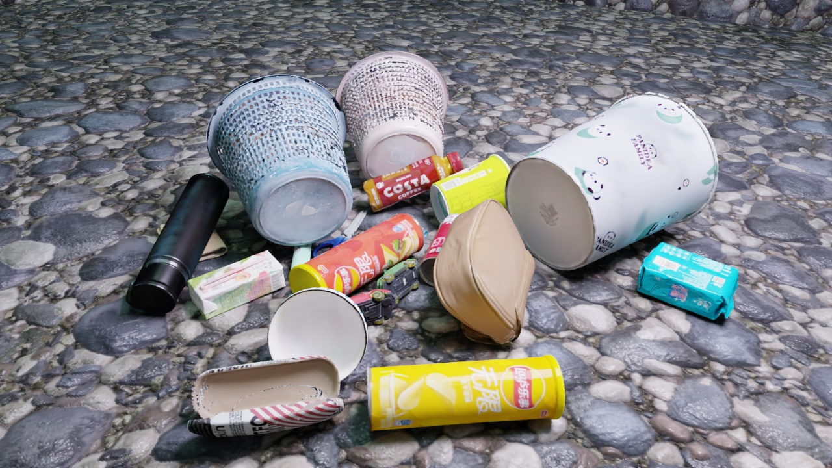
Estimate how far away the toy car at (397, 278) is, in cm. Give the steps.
Edges: (377, 288), (415, 259)
Real span across the line of sight ~ 6.9 cm
Span in the image = sqrt((415 - 377)**2 + (288 - 259)**2) = 48 px
Focal length ~ 600 px
Depth = focal length * real span / span in the image = 600 * 6.9 / 48 = 86.2 cm
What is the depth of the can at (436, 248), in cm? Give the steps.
Edges: (452, 214), (427, 284)
Real span across the line of sight ~ 11.4 cm
Span in the image = sqrt((452 - 427)**2 + (284 - 214)**2) = 74 px
Depth = focal length * real span / span in the image = 600 * 11.4 / 74 = 92.4 cm
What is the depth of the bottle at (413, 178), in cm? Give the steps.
Edges: (367, 197), (462, 161)
Real span across the line of sight ~ 17.6 cm
Span in the image = sqrt((462 - 367)**2 + (197 - 161)**2) = 102 px
Depth = focal length * real span / span in the image = 600 * 17.6 / 102 = 103.5 cm
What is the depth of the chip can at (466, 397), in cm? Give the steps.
Edges: (367, 399), (564, 386)
Real span across the line of sight ~ 22.0 cm
Span in the image = sqrt((564 - 367)**2 + (399 - 386)**2) = 197 px
Depth = focal length * real span / span in the image = 600 * 22.0 / 197 = 67.0 cm
